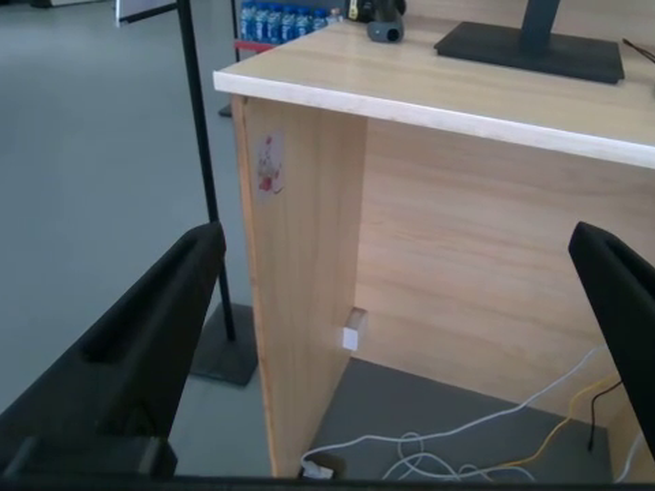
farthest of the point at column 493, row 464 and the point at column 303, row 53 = point at column 493, row 464
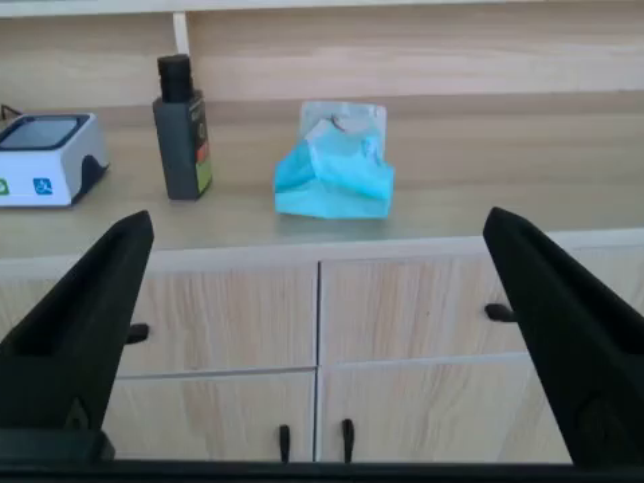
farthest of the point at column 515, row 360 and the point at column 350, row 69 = point at column 350, row 69
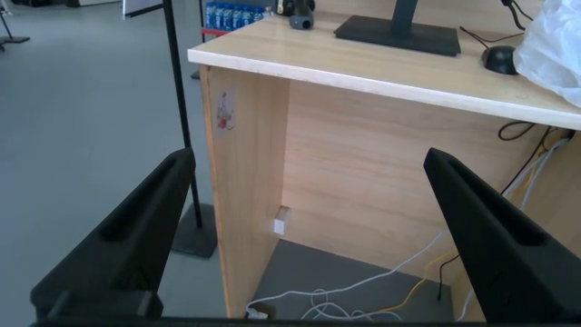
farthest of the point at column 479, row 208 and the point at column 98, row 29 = point at column 98, row 29
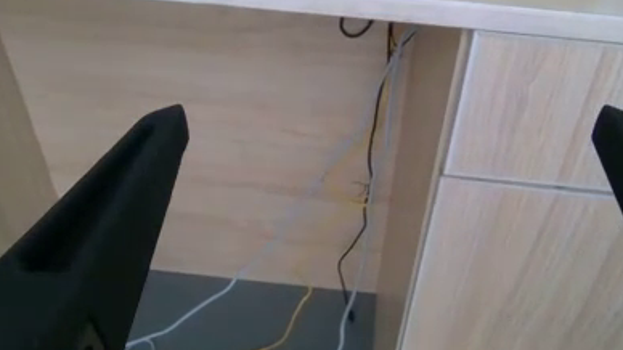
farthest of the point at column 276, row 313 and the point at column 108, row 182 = point at column 276, row 313
